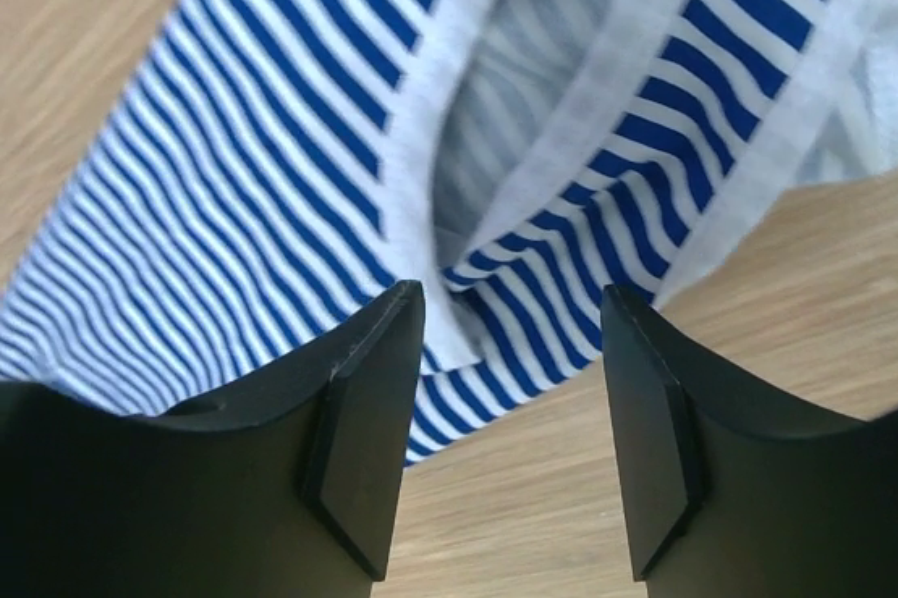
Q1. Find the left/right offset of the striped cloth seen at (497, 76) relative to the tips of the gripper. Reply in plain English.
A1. Should be 0.3 centimeters left.

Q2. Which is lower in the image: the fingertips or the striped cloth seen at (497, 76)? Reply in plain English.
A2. In the image, the fingertips appear lower than the striped cloth seen at (497, 76).

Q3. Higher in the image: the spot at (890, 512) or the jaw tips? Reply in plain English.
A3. In the image, the jaw tips appear higher than the spot at (890, 512).

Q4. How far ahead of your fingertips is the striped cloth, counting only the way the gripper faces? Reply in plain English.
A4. The striped cloth is 3.9 centimeters ahead.

